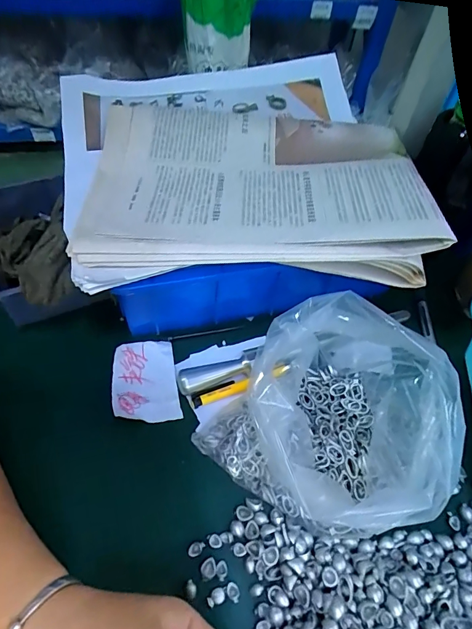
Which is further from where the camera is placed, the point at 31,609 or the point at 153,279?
the point at 153,279

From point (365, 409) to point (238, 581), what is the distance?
152 millimetres

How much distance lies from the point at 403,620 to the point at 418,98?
1.358ft

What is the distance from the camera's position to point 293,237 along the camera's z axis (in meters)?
0.30

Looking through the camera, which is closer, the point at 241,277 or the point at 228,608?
the point at 228,608

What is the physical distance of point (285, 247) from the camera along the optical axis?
0.966 ft

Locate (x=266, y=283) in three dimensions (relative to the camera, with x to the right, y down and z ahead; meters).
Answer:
(0.026, -0.027, 0.348)

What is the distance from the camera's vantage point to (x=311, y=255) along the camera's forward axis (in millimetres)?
294

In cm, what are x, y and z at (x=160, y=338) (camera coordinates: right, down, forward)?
(-7.0, 2.3, 36.9)

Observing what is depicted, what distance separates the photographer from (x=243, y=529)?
0.28 metres

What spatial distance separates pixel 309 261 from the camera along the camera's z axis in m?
0.30

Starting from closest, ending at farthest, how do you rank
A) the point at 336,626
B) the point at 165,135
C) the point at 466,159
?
the point at 336,626 < the point at 466,159 < the point at 165,135

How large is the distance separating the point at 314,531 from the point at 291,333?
0.14 meters

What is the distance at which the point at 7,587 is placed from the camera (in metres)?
0.20

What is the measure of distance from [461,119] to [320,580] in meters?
0.38

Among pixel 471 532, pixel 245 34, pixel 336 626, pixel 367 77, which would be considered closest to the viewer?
pixel 336 626

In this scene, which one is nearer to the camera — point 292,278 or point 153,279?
point 153,279

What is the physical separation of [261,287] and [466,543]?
24.5 cm

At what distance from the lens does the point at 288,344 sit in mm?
300

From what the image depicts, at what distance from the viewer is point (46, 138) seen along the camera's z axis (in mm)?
2179

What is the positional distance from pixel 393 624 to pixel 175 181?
354mm

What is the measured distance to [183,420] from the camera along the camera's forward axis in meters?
0.33

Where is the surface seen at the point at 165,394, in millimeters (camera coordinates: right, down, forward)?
(-60, 68, 339)
